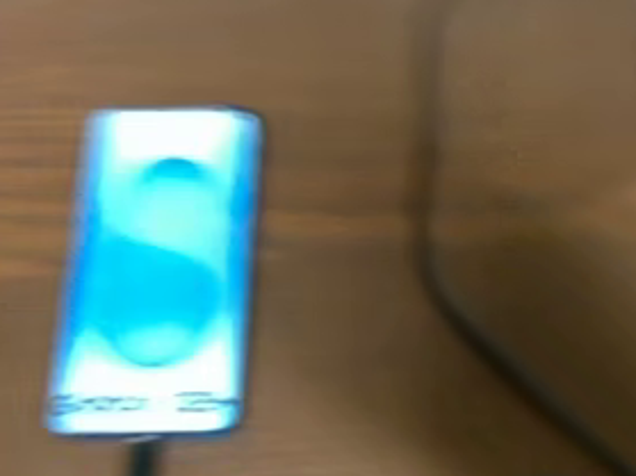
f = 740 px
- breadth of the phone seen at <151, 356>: 8 cm.
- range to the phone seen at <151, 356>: 31 cm.
